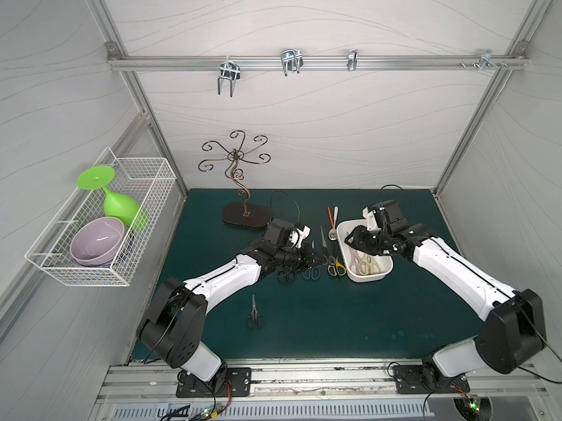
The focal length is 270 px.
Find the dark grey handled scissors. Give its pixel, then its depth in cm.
(256, 319), 86.5 cm
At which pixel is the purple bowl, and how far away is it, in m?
(96, 242), 0.631 m
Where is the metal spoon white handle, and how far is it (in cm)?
(332, 235), 108.4 cm
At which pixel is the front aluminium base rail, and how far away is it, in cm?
(131, 384), 77.0 cm
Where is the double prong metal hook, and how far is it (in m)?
(229, 70), 0.798 m
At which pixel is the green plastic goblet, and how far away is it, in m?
(97, 177), 0.595 m
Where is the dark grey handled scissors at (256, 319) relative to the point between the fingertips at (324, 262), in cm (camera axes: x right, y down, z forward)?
-21.6, 19.3, 3.8
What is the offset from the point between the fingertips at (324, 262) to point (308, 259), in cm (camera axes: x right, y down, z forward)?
-5.1, -2.3, -9.1
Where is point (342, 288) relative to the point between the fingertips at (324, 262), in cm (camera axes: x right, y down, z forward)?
7.4, 11.3, 11.6
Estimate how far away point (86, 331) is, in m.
0.696
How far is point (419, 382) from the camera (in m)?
0.749
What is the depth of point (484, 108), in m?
0.935
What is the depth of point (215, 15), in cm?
75.0
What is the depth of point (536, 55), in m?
0.761
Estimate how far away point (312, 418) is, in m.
0.706
